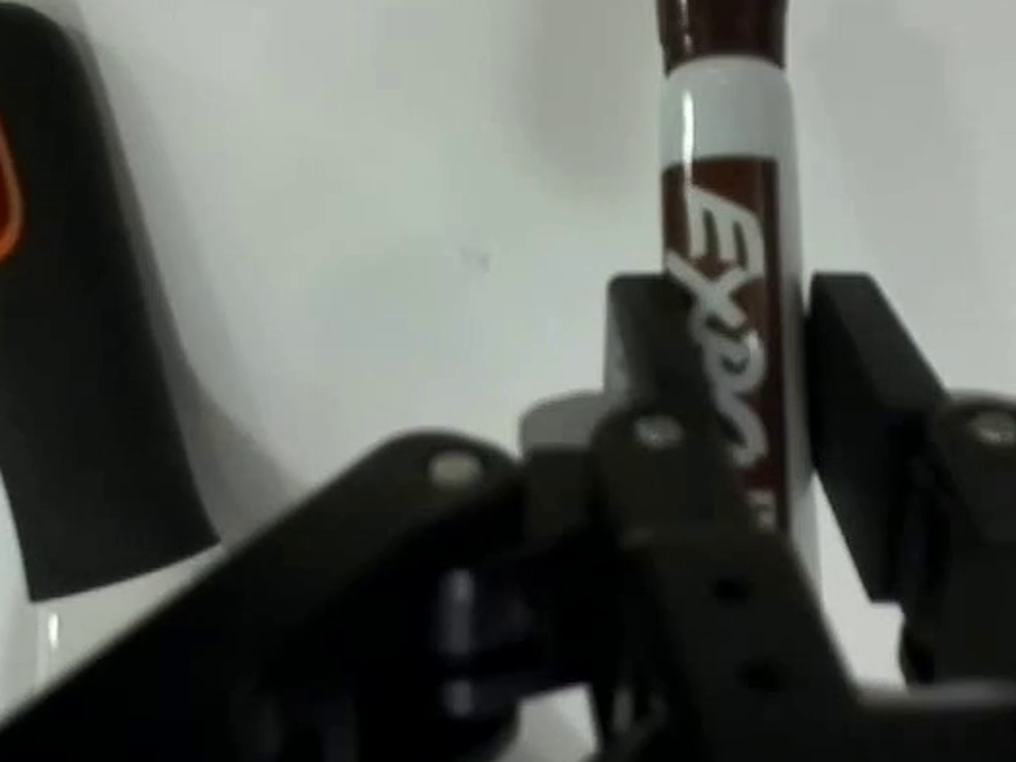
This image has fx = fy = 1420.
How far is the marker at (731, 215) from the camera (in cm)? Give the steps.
Physical size ≈ 1.6 cm
Opposite edges: (661, 219), (796, 213)
Size in pixels = sqrt((796 - 661)^2 + (219 - 213)^2) = 135 px
Depth = focal length * physical size / size in pixels = 1420 * 1.6 / 135 = 16.8 cm
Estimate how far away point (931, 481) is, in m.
0.128
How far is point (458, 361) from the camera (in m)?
0.246
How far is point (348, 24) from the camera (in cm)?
24.1
